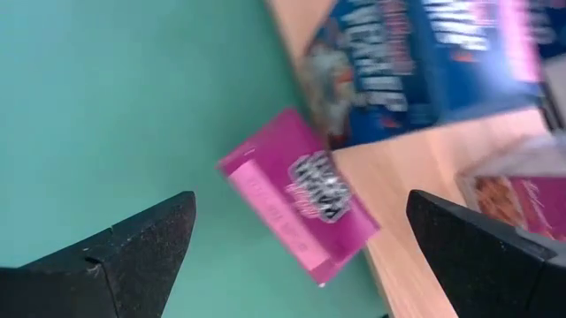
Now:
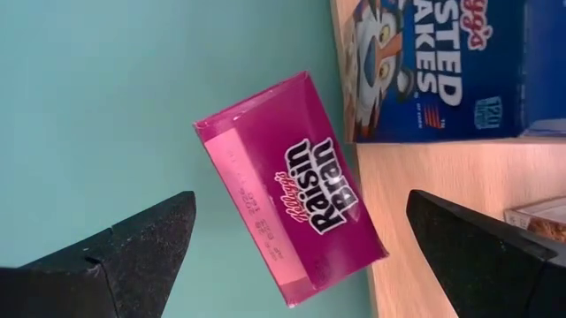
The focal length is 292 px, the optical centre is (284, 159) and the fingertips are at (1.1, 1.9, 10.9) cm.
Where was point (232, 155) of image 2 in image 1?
[252, 180]
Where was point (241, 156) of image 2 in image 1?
[260, 180]
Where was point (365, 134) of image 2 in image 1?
[342, 141]
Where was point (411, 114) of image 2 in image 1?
[371, 121]
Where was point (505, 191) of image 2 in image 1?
[452, 162]
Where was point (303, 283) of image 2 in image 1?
[327, 264]
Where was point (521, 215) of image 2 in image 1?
[468, 177]
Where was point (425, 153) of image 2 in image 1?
[387, 145]
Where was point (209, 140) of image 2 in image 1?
[232, 172]
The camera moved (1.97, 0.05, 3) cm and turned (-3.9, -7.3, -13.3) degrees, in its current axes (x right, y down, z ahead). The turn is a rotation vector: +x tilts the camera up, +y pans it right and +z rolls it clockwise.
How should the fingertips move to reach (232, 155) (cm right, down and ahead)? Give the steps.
Same point in image 1: (252, 180)
Lens distortion: small
Without the rotation = (252, 180) rotated by (3.9, 7.3, 13.3) degrees = (287, 157)
Parallax in x = 287 − 232 = 55 px
Pixels from centre = 287 − 284 = 3 px
Depth = (focal length × move right − pixels from centre × move ahead) ÷ parallax = (292 × 1.97 − 3 × 3) ÷ 55 = (575.24 − 9) ÷ 55 = 566.24 ÷ 55 = 10.3 cm
Right of the camera = (x − centre x) × depth ÷ focal length = (232 − 284) × 10.3 ÷ 292 = -1.8 cm
Down from the camera = (y − centre y) × depth ÷ focal length = (155 − 159) × 10.3 ÷ 292 = -0.1 cm
From the fingertips = (right, down, depth) − fingertips = (-1.8, -0.1, 10.3) − (1.1, 1.9, 10.9) = (-2.9, -2.0, -0.6) cm
Would the fingertips close on that exact spot? no
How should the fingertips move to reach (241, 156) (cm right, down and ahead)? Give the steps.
Same point in image 1: (260, 180)
Lens distortion: small
Without the rotation = (260, 180) rotated by (3.9, 7.3, 13.3) degrees = (295, 158)
Parallax in x = 295 − 241 = 54 px
Pixels from centre = 295 − 284 = 11 px
Depth = (focal length × move right − pixels from centre × move ahead) ÷ parallax = (292 × 1.97 − 11 × 3) ÷ 54 = (575.24 − 33) ÷ 54 = 542.24 ÷ 54 = 10.0 cm
Right of the camera = (x − centre x) × depth ÷ focal length = (241 − 284) × 10.0 ÷ 292 = -1.5 cm
Down from the camera = (y − centre y) × depth ÷ focal length = (156 − 159) × 10.0 ÷ 292 = -0.1 cm
From the fingertips = (right, down, depth) − fingertips = (-1.5, -0.1, 10.0) − (1.1, 1.9, 10.9) = (-2.6, -2.0, -0.9) cm
Would the fingertips close on that exact spot? no
